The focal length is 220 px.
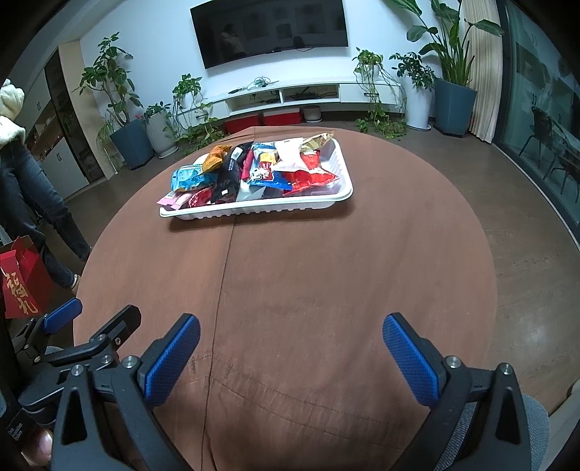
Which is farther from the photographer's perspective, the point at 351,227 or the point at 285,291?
the point at 351,227

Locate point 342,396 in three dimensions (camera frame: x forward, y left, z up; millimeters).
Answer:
(147, -42, -116)

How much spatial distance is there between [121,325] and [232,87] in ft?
8.053

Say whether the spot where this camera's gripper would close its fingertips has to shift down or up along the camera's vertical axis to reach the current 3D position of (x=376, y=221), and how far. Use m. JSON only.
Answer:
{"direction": "up", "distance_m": 0.073}

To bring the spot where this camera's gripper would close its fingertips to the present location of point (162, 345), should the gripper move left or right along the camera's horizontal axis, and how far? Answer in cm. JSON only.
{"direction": "left", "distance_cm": 5.4}

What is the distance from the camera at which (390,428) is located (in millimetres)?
118

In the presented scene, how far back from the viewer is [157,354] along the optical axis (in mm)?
69

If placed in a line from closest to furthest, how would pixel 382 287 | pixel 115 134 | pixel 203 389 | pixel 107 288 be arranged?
pixel 203 389 < pixel 382 287 < pixel 107 288 < pixel 115 134

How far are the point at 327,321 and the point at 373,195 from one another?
19.8 cm

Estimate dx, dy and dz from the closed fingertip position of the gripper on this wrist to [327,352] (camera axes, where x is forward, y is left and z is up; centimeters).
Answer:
(4.1, -3.1, -4.8)

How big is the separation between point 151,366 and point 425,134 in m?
2.440

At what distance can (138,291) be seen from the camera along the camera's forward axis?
9.19 inches

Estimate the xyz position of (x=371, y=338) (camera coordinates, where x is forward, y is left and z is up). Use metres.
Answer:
(0.174, -0.071, -0.076)

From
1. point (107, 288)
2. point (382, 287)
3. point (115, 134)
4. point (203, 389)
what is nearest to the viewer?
point (203, 389)

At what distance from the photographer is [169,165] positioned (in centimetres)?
189.2

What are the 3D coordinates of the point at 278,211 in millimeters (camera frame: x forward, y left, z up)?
(289, 15, 53)

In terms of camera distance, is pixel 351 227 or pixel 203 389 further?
pixel 351 227

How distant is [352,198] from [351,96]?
76.79 inches

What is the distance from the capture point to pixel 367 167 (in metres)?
0.351

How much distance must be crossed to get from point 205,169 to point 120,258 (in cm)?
20.1

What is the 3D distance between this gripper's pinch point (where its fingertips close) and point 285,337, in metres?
0.064

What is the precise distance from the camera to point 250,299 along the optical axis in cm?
21.0

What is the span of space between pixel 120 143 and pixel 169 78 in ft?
3.086

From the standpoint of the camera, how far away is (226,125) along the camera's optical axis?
2.003m

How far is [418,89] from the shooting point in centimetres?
141.8

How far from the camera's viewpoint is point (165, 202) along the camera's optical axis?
28.7 cm

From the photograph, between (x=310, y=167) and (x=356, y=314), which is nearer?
(x=356, y=314)
